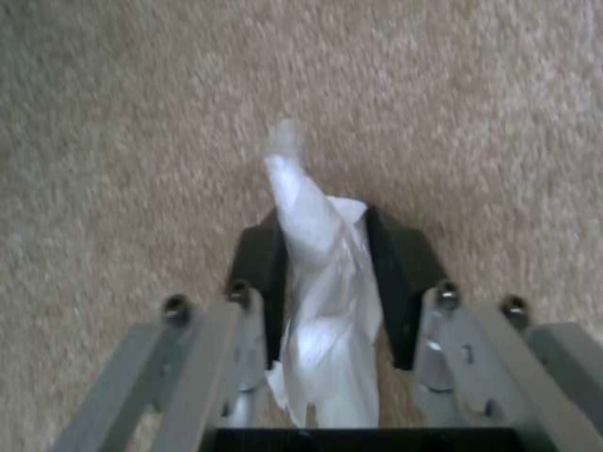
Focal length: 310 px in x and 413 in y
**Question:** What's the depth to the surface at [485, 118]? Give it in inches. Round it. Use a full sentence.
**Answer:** In this image, the depth of the surface at [485, 118] is roughly 6 inches.

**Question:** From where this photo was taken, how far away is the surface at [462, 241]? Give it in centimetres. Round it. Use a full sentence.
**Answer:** Seen from the camera, the surface at [462, 241] lies at a depth of 16 centimetres.

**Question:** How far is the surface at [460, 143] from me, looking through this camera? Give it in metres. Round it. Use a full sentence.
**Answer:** The range from the camera to the surface at [460, 143] is 0.16 metres.

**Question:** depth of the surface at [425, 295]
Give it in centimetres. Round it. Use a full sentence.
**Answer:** The surface at [425, 295] appears at a camera distance of 9 centimetres.

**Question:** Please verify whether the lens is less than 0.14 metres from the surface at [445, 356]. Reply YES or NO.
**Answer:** YES

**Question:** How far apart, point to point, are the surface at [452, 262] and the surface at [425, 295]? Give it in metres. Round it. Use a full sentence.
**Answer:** The direct distance between the surface at [452, 262] and the surface at [425, 295] works out to 0.08 metres.

